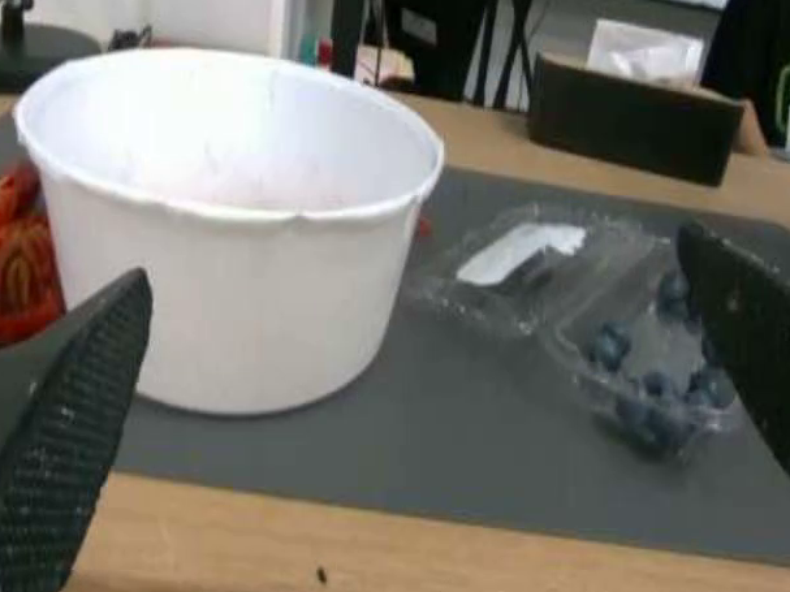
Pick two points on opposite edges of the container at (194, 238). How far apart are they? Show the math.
Real size ≈ 21.8 cm
Edge pixels: (143, 393), (256, 56)
Size in pixels = √((256 − 143)² + (393 − 56)²) = 355 px
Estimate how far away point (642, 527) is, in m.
0.292
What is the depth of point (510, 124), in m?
0.827
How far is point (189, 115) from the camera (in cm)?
44.1
